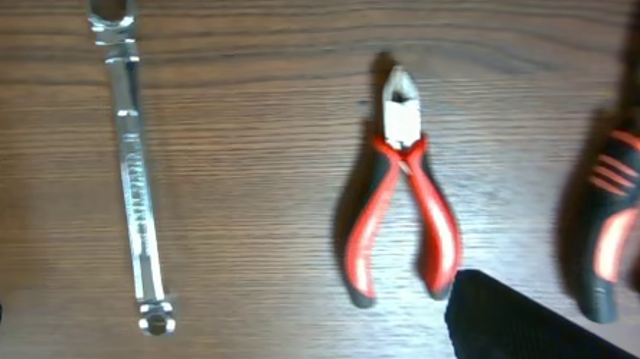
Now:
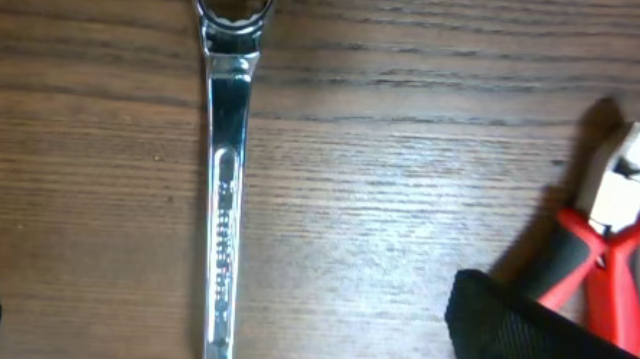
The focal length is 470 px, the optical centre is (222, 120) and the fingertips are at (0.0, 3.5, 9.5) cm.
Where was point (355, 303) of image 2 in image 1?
[247, 227]
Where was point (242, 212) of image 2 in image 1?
[148, 159]
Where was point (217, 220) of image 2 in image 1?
[128, 167]
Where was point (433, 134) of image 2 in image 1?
[272, 89]
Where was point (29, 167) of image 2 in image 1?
[3, 139]
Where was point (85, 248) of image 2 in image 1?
[46, 197]
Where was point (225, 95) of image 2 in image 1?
[116, 75]
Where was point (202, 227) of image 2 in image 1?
[120, 173]
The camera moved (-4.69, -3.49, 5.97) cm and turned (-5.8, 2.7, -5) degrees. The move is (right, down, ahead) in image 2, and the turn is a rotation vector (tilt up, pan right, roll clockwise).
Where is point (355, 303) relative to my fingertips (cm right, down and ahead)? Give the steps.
In image 1: (247, 227)
Lens distortion: small
With the camera's turn undone = (247, 227) rotated by (5.8, -2.7, 5) degrees = (217, 179)
Disparity in x = 217 − 355 = -138 px
Pixels from centre = 217 − 222 = -5 px
Depth = (focal length × move right − pixels from centre × move ahead) / disparity = (470 × (-4.69) − (-5) × 5.97) / (-138) = (-2204.3 − (-29.85)) / (-138) = -2174.45 / (-138) = 15.8 cm
Right of the camera = (x − centre x) × depth / focal length = (355 − 222) × 15.8 / 470 = 4.5 cm
Down from the camera = (y − centre y) × depth / focal length = (303 − 120) × 15.8 / 470 = 6.2 cm
Offset = (right, down, depth) − fingertips = (4.5, 6.2, 15.8) − (0.0, 3.5, 9.5) = (4.5, 2.7, 6.3) cm
Would the fingertips close on that exact spot? no
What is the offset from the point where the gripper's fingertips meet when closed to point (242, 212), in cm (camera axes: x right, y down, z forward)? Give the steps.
In image 1: (148, 159)
Lens distortion: small
With the camera's turn undone = (148, 159) rotated by (5.8, -2.7, 5) degrees = (124, 104)
Disparity in x = 124 − 242 = -118 px
Pixels from centre = 124 − 222 = -98 px
Depth = (focal length × move right − pixels from centre × move ahead) / disparity = (470 × (-4.69) − (-98) × 5.97) / (-118) = (-2204.3 − (-585.06)) / (-118) = -1619.24 / (-118) = 13.7 cm
Right of the camera = (x − centre x) × depth / focal length = (242 − 222) × 13.7 / 470 = 0.6 cm
Down from the camera = (y − centre y) × depth / focal length = (212 − 120) × 13.7 / 470 = 2.7 cm
Offset = (right, down, depth) − fingertips = (0.6, 2.7, 13.7) − (0.0, 3.5, 9.5) = (0.6, -0.8, 4.2) cm
Would the fingertips close on that exact spot? no
